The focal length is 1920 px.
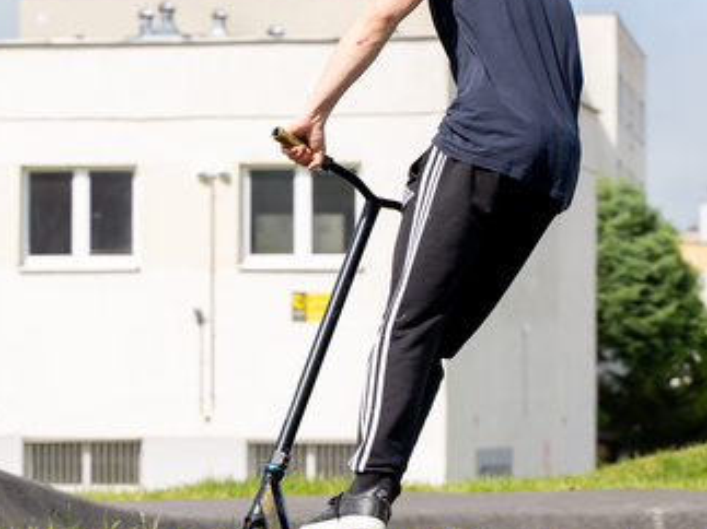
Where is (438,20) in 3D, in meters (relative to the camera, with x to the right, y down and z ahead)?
(0.23, -0.65, 5.11)

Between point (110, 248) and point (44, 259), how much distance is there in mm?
1126

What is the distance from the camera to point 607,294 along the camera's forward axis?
74090mm

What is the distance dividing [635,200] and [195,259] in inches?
1741

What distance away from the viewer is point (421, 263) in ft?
16.1

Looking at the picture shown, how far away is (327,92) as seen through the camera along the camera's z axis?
4829mm

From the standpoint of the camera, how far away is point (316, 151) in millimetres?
4961

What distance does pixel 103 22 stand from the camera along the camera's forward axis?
77111 millimetres

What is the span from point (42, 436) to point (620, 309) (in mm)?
44357

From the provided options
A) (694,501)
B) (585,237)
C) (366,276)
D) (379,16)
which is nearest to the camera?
(379,16)

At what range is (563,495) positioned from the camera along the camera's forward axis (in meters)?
9.13

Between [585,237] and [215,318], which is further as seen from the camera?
[585,237]

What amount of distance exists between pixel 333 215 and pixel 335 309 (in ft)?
87.1

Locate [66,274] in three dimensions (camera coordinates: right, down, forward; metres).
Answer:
(-4.83, 0.16, 32.45)

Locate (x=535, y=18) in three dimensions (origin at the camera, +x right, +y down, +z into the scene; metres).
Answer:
(0.48, -0.65, 5.02)

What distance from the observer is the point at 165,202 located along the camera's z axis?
32193mm

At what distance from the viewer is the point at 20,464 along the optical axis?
107ft

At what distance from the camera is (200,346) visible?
32.0 meters

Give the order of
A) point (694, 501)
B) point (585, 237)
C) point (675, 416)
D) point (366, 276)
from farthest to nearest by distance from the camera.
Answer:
point (675, 416), point (585, 237), point (366, 276), point (694, 501)

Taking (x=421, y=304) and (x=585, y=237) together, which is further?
(x=585, y=237)

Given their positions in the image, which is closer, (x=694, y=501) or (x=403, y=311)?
(x=403, y=311)

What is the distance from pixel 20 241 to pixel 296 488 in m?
21.1

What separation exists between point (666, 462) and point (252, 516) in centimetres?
1253
